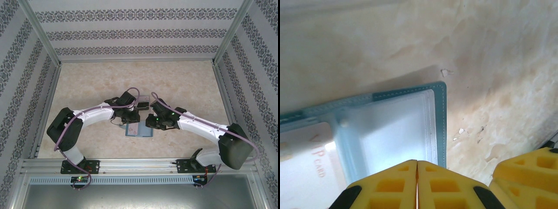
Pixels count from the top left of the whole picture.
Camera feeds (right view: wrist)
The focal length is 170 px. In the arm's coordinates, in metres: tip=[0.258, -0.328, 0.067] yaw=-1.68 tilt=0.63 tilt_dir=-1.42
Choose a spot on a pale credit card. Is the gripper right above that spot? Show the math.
Pale credit card: pixel (306, 163)
Spot straight below the gripper: (386, 139)
Gap right in the image ≈ -0.050 m
Gap up in the image ≈ -0.003 m
Image right, in the arm's axes = (cos(yaw), sin(yaw)) = (cos(-1.68), sin(-1.68)) = (-0.109, -0.994)
Image up, in the arm's axes = (-sin(yaw), cos(yaw)) = (0.994, -0.109)
Move = gap right × image right + gap up × image up = -0.050 × (-0.109, -0.994) + (-0.003) × (0.994, -0.109) = (0.002, 0.050) m
New position = tip + move = (0.258, -0.328) + (0.002, 0.050) = (0.260, -0.278) m
Distance to move = √(0.002² + 0.050²) = 0.050 m
Lined up (within 0.02 m)? 0.050 ≥ 0.02, so no
